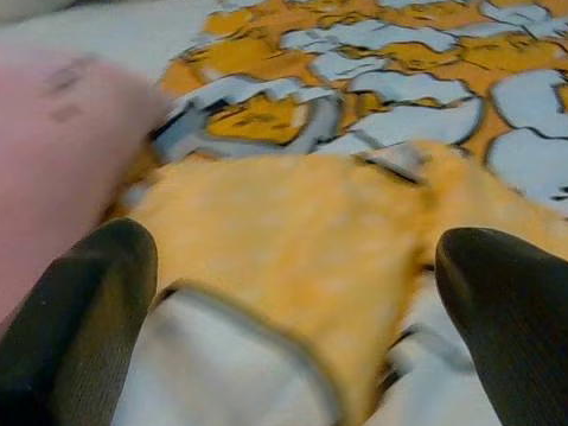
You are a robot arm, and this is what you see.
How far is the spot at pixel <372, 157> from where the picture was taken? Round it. 13 inches
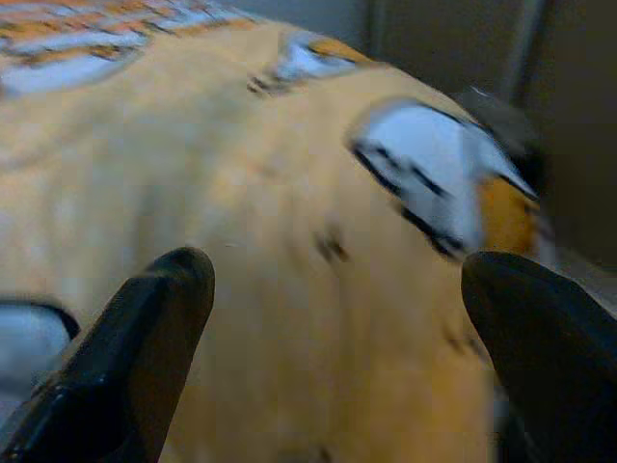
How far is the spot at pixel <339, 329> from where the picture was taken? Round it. 10 inches
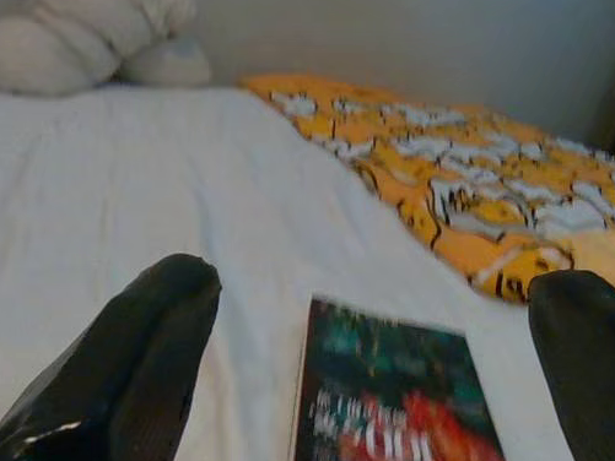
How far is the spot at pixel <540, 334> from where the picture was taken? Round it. 4 inches
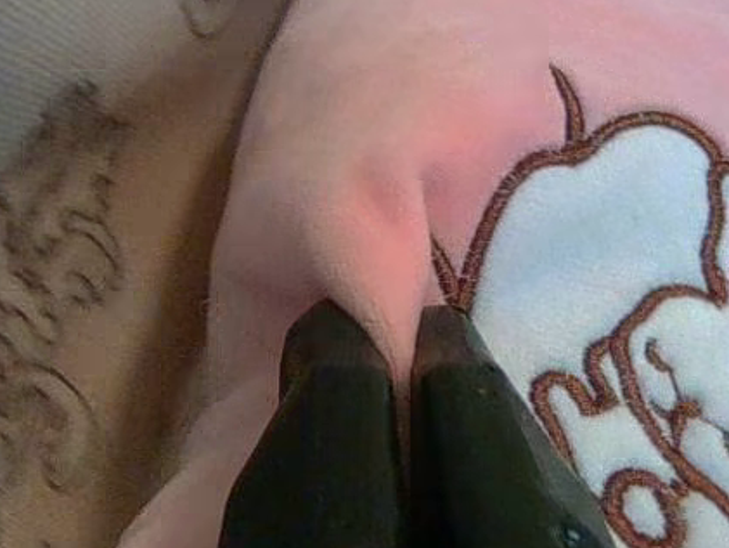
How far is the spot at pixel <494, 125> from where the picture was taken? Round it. 5 inches
